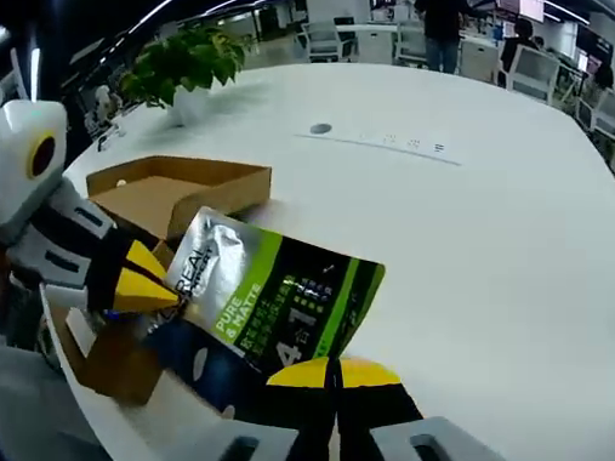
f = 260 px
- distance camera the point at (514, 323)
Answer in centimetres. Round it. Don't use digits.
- seventeen centimetres
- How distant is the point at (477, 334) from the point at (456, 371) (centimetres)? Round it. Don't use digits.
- four centimetres
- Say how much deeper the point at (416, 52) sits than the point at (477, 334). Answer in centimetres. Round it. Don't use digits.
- two hundred two centimetres
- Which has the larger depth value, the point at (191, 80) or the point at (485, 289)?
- the point at (191, 80)
